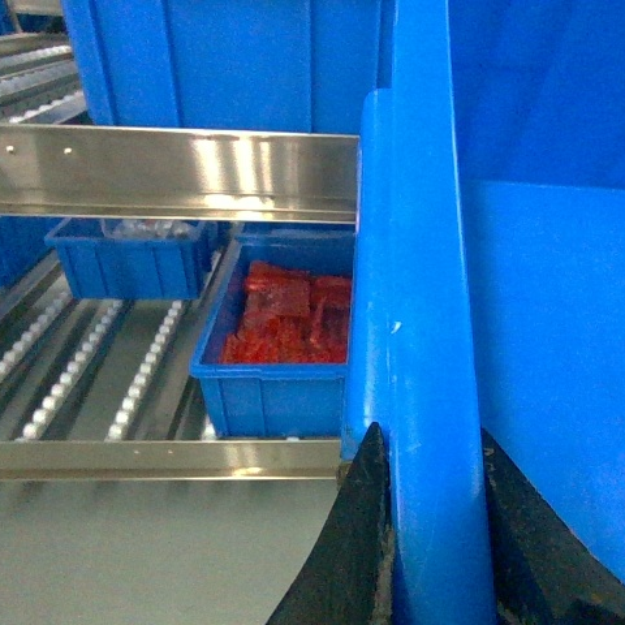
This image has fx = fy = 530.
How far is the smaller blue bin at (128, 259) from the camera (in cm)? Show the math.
Actual size: about 30.0 cm
Endpoints: (60, 258), (209, 261)
Size in pixels = sqrt((209 - 60)^2 + (261 - 258)^2) = 149 px
Depth = focal length * actual size / size in pixels = 530 * 30.0 / 149 = 106.7 cm
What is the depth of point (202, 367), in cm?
83.9
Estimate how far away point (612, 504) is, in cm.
23.9
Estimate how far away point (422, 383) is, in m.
0.089
